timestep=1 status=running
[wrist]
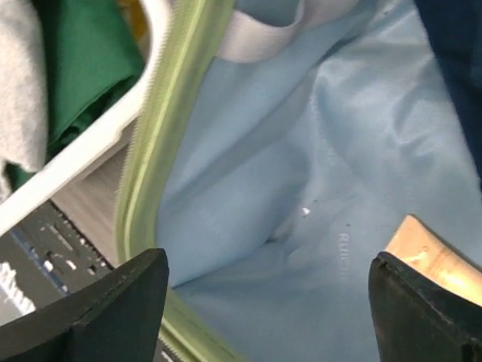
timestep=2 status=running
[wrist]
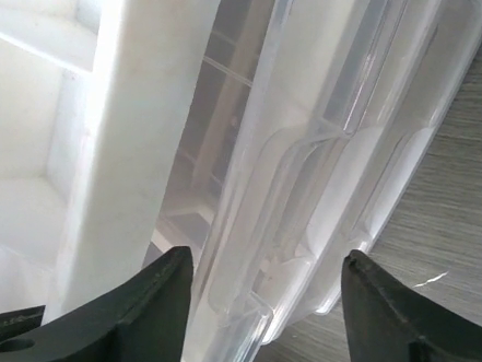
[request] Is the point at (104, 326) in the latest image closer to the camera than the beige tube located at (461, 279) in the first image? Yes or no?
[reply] yes
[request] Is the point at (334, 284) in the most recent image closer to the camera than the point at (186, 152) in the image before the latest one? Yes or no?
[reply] no
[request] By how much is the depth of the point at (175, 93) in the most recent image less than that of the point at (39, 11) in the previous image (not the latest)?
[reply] 14.6 cm
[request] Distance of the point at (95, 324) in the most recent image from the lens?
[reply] about 8.7 cm
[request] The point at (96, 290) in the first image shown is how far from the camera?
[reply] about 10.9 cm
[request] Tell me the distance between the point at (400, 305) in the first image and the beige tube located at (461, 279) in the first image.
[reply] about 16.6 cm
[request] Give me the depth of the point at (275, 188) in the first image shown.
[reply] about 29.1 cm
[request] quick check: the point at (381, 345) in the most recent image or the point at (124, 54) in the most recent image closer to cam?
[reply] the point at (381, 345) in the most recent image
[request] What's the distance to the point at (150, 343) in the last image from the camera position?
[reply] about 9.3 cm
